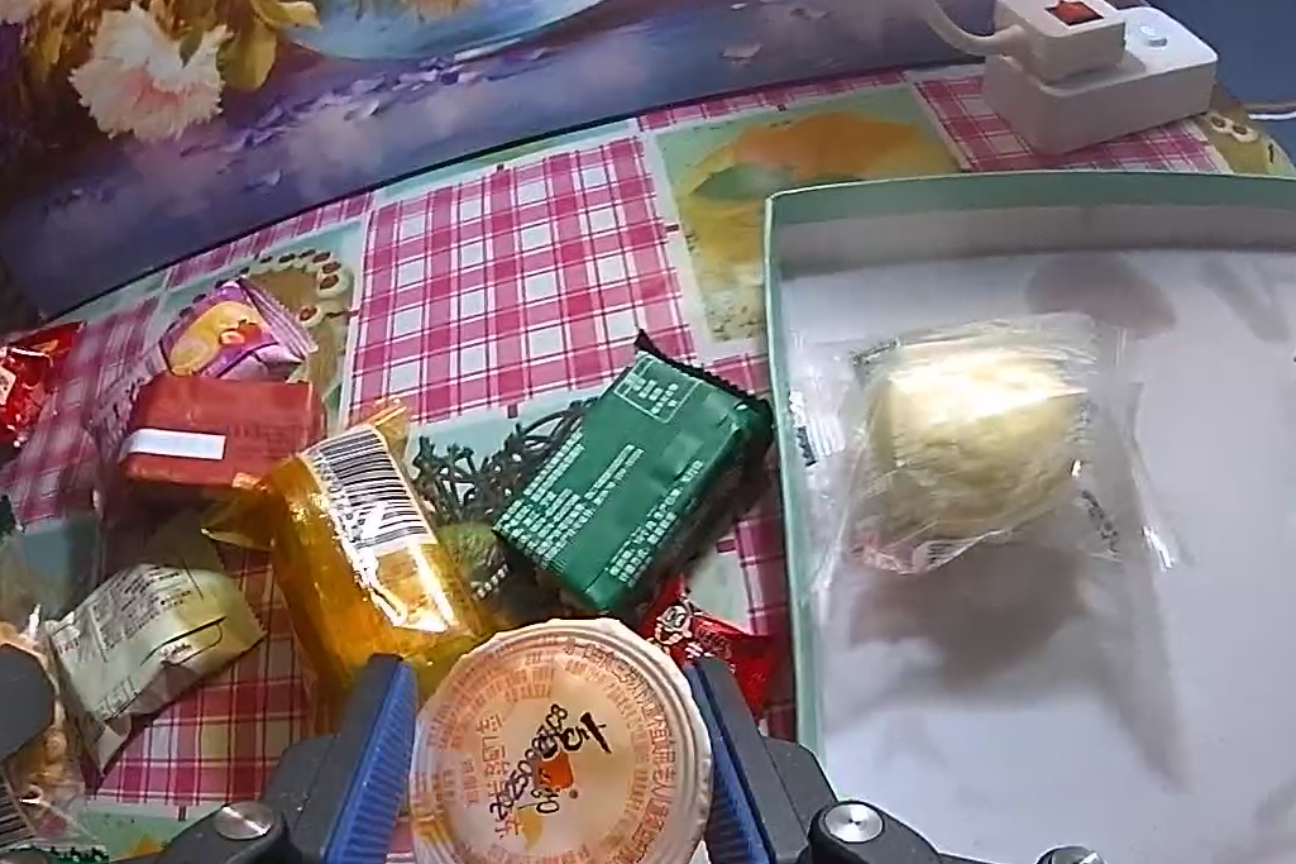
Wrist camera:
[request] Compute the norm of the vector from the green packet at (661, 453) to the red candy at (1, 407). Give it in millimetres. Just the number.
[reply] 315
[request] Length of the green packet at (661, 453) (longest side)? Give it in millimetres. Just the number.
[reply] 72
[request] The green packet at (661, 453) width? Give it in millimetres. Just the number.
[reply] 48
[request] Hey, which is nearer the camera, the red candy at (1, 407) or the green packet at (661, 453)?
[reply] green packet
